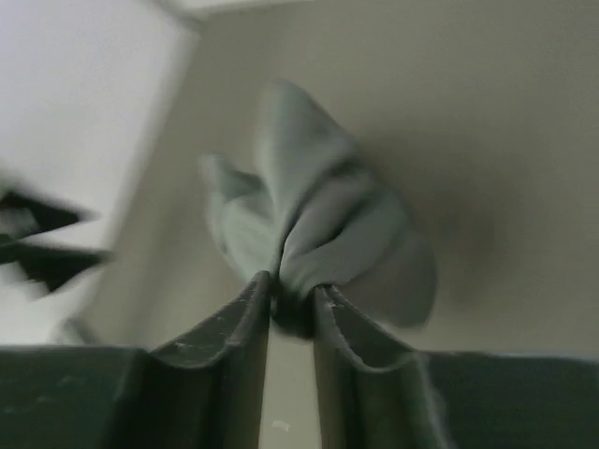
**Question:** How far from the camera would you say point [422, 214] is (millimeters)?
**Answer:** 396 mm

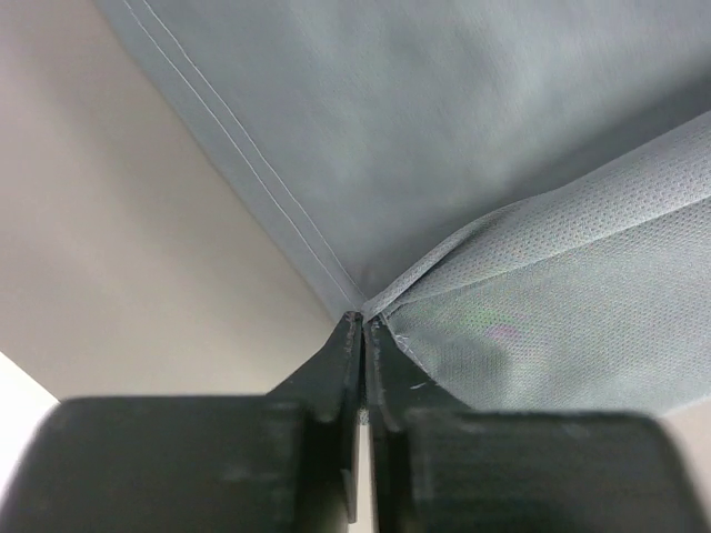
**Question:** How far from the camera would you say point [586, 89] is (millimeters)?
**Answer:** 130 mm

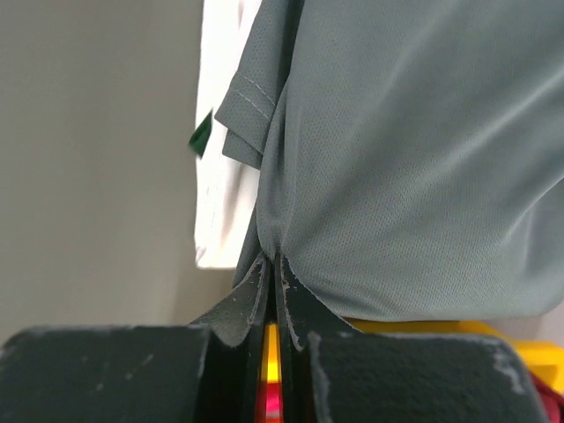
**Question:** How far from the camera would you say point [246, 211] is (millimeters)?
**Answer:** 177 mm

